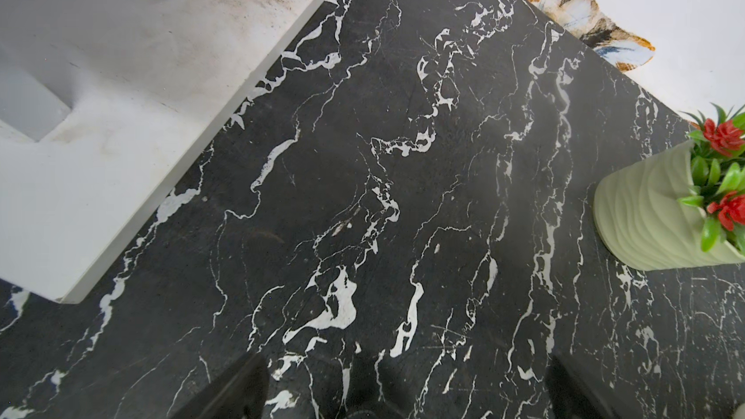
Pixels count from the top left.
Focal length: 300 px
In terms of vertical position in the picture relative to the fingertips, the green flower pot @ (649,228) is further up.
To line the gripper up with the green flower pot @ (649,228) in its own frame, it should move 208 millimeters to the right and 47 millimeters down.
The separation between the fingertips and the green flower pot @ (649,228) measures 264 millimeters.
